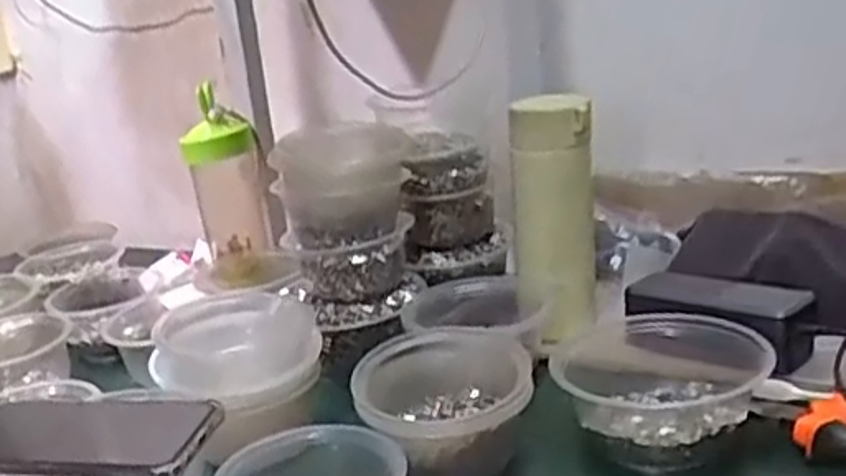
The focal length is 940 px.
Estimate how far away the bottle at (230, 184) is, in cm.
98.5
